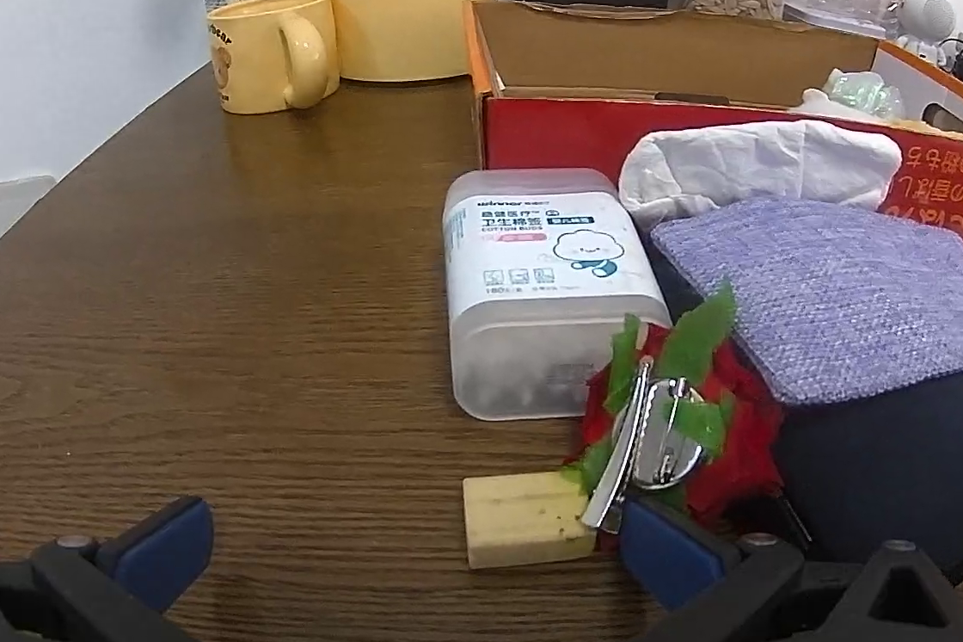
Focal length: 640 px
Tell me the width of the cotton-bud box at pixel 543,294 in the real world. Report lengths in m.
0.060 m.
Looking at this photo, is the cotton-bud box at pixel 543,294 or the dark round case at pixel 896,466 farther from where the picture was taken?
The cotton-bud box.
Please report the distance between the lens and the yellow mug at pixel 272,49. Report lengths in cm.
40.1 cm.
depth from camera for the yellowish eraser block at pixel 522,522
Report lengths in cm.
14.8 cm.
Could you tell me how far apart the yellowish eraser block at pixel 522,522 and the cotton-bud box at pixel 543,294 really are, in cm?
6.1 cm.
